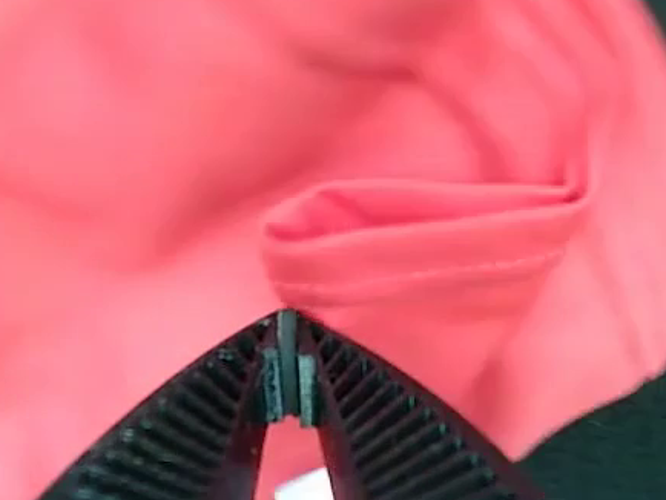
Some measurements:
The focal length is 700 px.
How far is pixel (424, 325) from where the picture was taken?
About 5.8 inches
How much farther than pixel (424, 207) is pixel (490, 402) from the camera?
About 1.0 inches
What's the camera depth reading for pixel (214, 212)?
About 5.4 inches
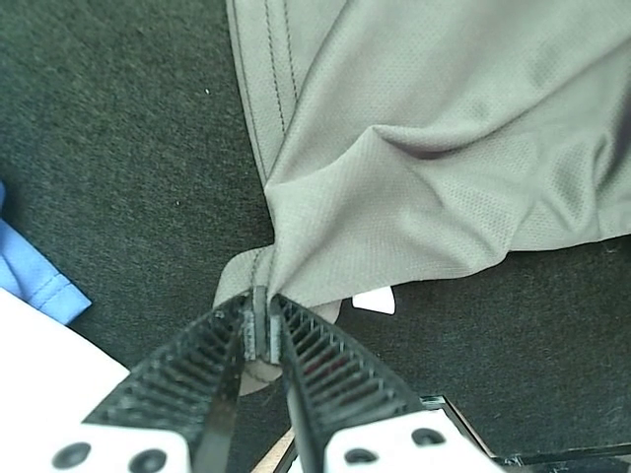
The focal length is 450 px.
How far is pixel (227, 238) from where the picture was taken?
About 7.4 inches
How much farther than pixel (106, 453) is pixel (284, 87) from the camera?
About 3.4 inches
What's the camera depth reading for pixel (121, 21)?
About 6.2 inches
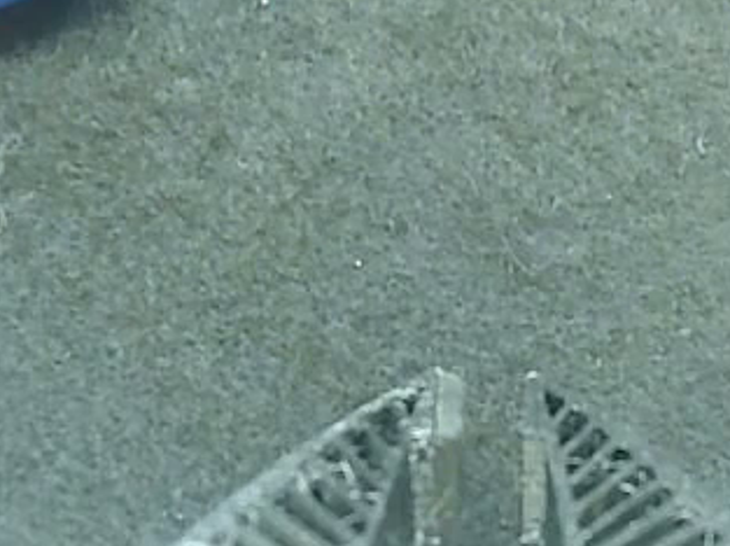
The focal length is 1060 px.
How far is pixel (479, 143) from where the picture was taken?
About 5.9 inches
What's the camera depth reading for pixel (672, 211)?
About 5.6 inches
